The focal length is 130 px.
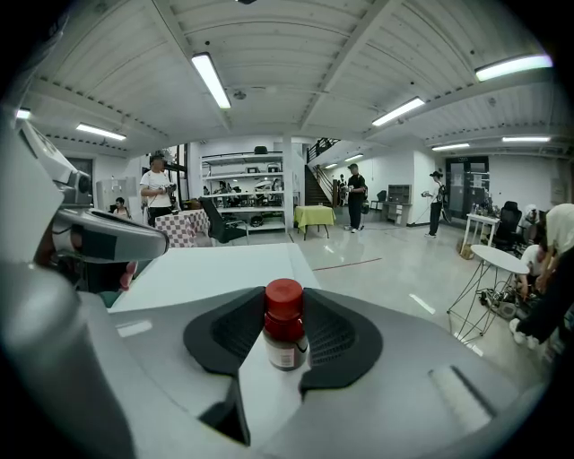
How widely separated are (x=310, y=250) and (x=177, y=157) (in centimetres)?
884.7

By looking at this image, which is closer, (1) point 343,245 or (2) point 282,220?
(1) point 343,245

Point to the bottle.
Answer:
(285,331)

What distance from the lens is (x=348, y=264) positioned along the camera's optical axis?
1800 millimetres

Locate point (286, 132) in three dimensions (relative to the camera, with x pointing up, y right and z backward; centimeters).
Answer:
(250.4, 2.2, -326.8)

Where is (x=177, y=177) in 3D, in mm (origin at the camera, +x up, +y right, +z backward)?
(2739, -6234, -6360)

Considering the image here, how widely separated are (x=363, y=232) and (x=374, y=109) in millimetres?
2932

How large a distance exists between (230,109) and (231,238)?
279.4 cm

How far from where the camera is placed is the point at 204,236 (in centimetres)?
216.3

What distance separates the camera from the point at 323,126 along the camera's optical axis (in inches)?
130.14

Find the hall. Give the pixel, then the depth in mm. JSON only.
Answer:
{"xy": [358, 193], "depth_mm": 3063}

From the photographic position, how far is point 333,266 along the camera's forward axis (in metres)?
1.797

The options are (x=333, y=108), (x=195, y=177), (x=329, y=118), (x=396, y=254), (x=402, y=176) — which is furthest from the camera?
(x=195, y=177)

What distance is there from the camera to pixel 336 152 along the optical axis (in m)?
4.883

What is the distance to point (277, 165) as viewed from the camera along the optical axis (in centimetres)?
328.9

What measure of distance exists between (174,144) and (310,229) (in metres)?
4.676

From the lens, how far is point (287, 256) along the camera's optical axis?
1.255 ft

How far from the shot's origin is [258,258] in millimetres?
375

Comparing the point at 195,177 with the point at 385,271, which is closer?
the point at 385,271
